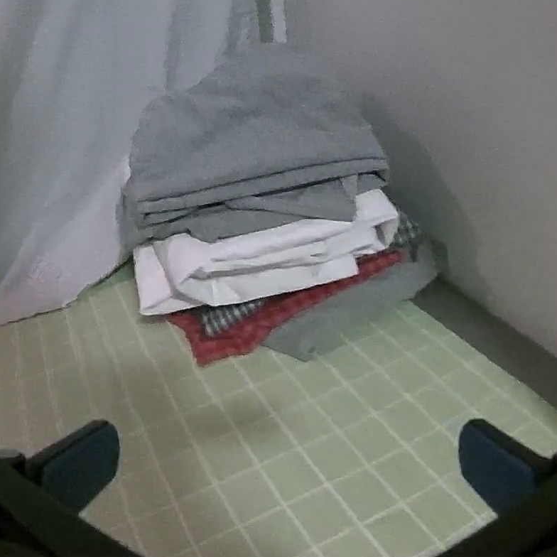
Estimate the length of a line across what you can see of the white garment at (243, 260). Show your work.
Real size ≈ 22.7 cm
Opposite edges: (138, 284), (396, 226)
Apparent size = √((396 - 138)² + (284 - 226)²) = 264 px
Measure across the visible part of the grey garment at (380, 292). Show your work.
Real size ≈ 18.4 cm
Opposite edges: (281, 352), (435, 260)
Apparent size = √((435 - 281)² + (352 - 260)²) = 179 px
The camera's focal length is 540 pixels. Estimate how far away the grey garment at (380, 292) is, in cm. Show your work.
Depth = focal length × real size / apparent size = 540 × 18.4 / 179 = 55.5 cm
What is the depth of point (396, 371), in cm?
49.8
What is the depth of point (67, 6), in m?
0.522
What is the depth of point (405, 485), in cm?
38.7
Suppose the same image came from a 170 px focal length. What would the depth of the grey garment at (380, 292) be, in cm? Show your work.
Depth = focal length × real size / apparent size = 170 × 18.4 / 179 = 17.5 cm
